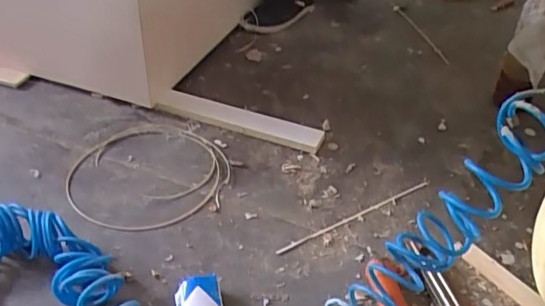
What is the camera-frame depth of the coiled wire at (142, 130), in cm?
107.1
